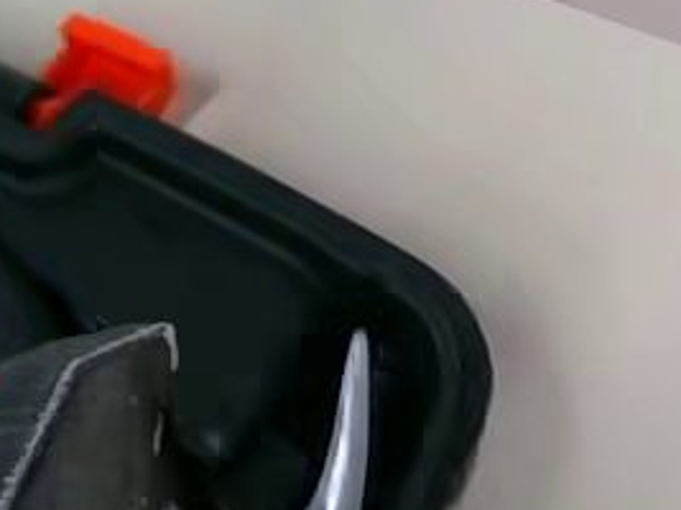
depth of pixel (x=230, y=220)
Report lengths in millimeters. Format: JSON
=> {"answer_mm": 187}
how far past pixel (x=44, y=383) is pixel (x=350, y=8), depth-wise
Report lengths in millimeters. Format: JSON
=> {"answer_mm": 148}
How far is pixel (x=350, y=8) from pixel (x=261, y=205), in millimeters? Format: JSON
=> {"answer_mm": 64}
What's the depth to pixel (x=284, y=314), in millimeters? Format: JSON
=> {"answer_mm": 176}
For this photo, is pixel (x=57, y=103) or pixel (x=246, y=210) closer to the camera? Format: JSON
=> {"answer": "pixel (x=246, y=210)"}
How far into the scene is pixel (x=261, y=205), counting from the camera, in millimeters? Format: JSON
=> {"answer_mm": 182}
